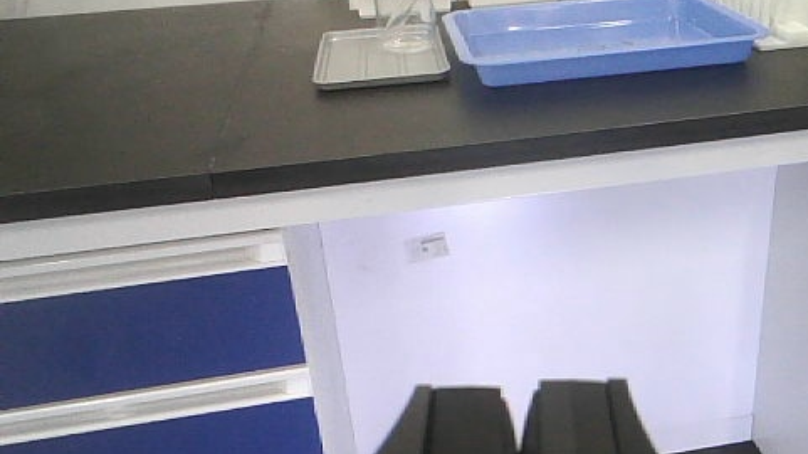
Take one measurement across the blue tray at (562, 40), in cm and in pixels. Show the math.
Actual span ≈ 32.8 cm
Endpoints: (453, 51), (760, 22)
Apparent span = √((760 − 453)² + (51 − 22)²) = 308 px
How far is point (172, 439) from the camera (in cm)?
79.6
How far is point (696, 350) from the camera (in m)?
1.319
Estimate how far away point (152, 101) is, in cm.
85.6
